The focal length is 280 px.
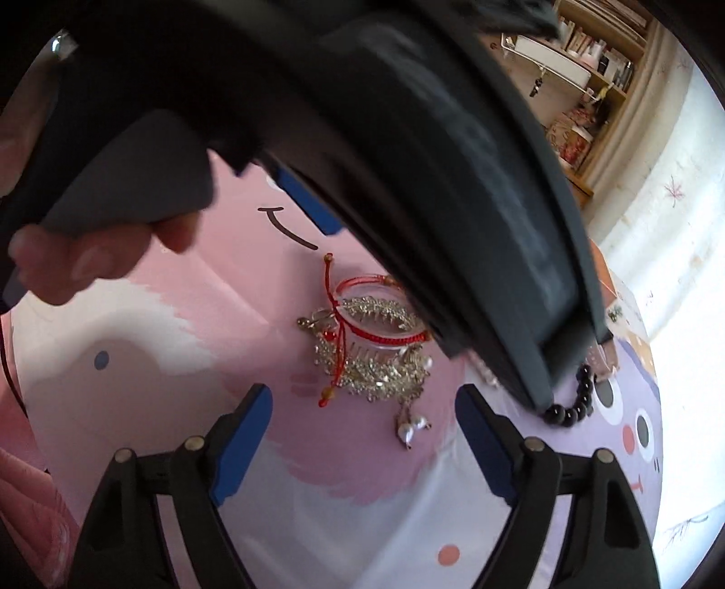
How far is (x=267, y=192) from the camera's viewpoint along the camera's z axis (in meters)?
0.226

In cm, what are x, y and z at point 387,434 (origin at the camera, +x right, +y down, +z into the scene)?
(1.1, 6.0, 12.8)

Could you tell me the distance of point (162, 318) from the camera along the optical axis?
13.2 centimetres

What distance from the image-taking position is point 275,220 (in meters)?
0.204

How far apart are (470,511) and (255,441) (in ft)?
0.365

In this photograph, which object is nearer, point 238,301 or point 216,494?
point 216,494

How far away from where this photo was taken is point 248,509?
9.0 centimetres

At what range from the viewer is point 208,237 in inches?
6.98

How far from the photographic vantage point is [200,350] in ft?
0.423

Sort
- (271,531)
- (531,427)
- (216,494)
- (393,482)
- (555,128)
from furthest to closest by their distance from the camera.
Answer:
(555,128), (531,427), (393,482), (271,531), (216,494)

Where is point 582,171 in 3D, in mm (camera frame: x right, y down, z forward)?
(909, -584, 771)

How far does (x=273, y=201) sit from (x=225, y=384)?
16.5 centimetres

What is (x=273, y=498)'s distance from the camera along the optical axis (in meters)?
0.097

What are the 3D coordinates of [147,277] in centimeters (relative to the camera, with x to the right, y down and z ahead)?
(-14.6, -2.3, 14.4)

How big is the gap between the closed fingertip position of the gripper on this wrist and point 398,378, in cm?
1.7

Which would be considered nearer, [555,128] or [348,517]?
[348,517]

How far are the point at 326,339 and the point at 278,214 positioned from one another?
125mm

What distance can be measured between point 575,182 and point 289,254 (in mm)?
915

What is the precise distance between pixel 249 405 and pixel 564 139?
1337 millimetres

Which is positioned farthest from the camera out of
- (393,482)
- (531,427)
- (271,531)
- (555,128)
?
(555,128)

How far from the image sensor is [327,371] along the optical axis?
0.432 ft

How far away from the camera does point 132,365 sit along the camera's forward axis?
110 millimetres

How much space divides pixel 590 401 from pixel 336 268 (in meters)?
0.221

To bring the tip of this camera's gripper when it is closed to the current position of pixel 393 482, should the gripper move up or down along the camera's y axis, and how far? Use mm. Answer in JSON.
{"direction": "down", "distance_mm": 44}

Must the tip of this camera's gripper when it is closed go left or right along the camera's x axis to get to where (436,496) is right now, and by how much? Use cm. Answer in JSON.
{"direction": "right", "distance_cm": 3.4}

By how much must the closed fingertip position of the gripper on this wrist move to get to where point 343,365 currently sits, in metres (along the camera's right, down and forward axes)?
(-0.011, -0.011, 0.000)

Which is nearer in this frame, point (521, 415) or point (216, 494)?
point (216, 494)
